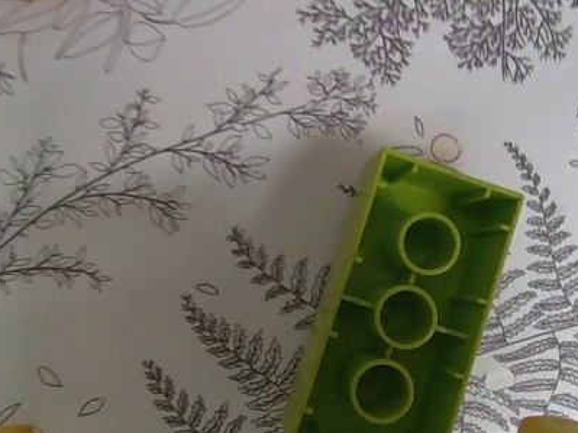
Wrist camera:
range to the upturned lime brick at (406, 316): 5.0 inches
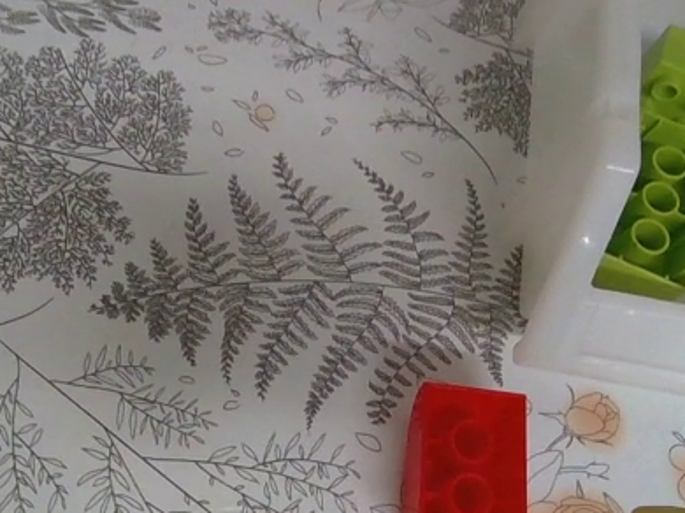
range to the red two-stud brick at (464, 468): 8.0 inches
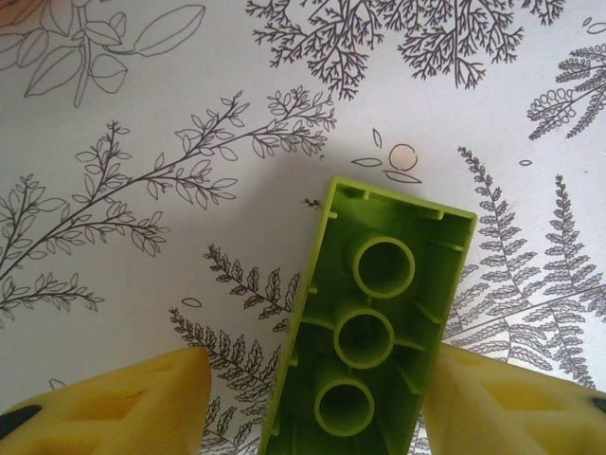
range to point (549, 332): 4.0 inches
